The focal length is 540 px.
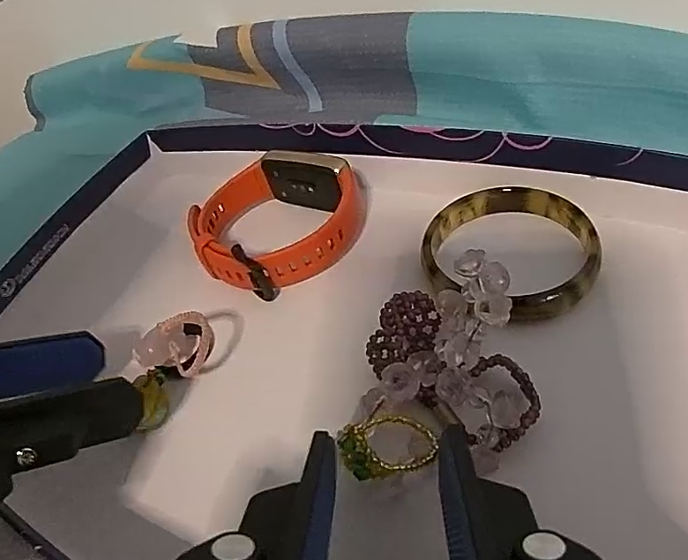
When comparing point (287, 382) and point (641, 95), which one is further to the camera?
point (641, 95)

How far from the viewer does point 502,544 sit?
0.257ft

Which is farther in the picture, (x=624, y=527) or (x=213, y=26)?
(x=213, y=26)

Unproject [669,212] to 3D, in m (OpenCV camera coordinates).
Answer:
(0.117, -0.026, 0.170)

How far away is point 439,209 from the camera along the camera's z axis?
0.680 feet

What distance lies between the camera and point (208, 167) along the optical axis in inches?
10.44

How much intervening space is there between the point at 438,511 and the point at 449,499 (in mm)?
31

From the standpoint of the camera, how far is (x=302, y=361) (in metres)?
0.17

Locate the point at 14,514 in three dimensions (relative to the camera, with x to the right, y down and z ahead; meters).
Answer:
(-0.095, 0.064, 0.123)

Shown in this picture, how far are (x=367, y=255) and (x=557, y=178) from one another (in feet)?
0.25

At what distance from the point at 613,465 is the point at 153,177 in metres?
0.25

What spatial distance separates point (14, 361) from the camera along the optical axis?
0.493ft

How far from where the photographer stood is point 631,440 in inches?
4.92

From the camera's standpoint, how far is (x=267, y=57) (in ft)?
1.07

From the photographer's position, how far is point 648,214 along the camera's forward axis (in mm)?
174

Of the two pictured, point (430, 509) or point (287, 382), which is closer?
point (430, 509)

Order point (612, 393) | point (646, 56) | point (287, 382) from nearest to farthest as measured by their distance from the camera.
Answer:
point (612, 393), point (287, 382), point (646, 56)

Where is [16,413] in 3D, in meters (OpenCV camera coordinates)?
(-0.085, 0.033, 0.117)

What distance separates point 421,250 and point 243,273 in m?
0.06

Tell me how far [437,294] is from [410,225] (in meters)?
0.04

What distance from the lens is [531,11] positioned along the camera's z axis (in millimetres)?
245

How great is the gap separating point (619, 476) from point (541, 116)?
195mm

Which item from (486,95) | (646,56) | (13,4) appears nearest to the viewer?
(646,56)
